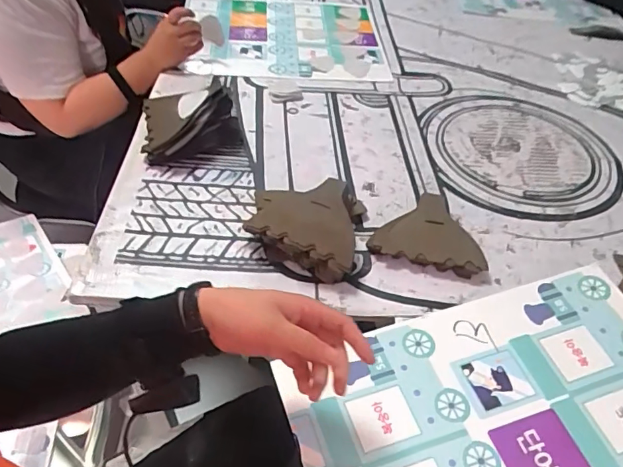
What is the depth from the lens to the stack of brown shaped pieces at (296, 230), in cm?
69.1
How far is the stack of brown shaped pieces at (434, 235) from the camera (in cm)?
71.4
